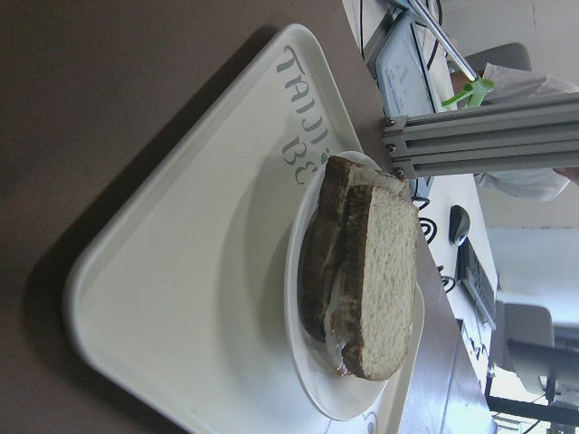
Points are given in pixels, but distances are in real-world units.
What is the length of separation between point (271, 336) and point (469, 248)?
3.281ft

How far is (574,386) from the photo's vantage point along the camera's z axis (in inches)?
39.80

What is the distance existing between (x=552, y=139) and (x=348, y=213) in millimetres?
223

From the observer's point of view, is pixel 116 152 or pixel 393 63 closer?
pixel 116 152

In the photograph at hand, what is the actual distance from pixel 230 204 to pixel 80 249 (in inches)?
3.77

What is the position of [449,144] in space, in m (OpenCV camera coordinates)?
(0.158, -0.075, 0.418)

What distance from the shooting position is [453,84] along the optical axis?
3.651 ft

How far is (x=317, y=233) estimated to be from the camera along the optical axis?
0.285 m

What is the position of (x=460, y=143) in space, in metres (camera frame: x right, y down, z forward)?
(0.167, -0.075, 0.411)

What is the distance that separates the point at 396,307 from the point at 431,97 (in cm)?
67.1

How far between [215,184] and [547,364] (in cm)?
104.8

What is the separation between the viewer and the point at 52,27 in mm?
170

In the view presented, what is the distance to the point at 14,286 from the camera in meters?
0.156

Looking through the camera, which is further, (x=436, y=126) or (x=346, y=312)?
(x=436, y=126)

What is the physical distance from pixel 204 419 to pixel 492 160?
35.0 cm

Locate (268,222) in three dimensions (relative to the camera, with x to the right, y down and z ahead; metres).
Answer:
(-0.015, 0.002, 0.285)

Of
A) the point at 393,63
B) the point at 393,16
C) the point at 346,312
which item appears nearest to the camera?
the point at 346,312

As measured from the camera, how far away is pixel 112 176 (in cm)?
19.1

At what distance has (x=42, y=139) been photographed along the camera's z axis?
16.5cm

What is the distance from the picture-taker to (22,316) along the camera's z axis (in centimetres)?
15.9

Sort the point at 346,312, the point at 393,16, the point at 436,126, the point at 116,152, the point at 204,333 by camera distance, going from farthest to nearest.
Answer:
the point at 393,16 → the point at 436,126 → the point at 346,312 → the point at 204,333 → the point at 116,152

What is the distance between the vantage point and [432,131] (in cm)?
41.7

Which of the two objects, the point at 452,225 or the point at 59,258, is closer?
the point at 59,258
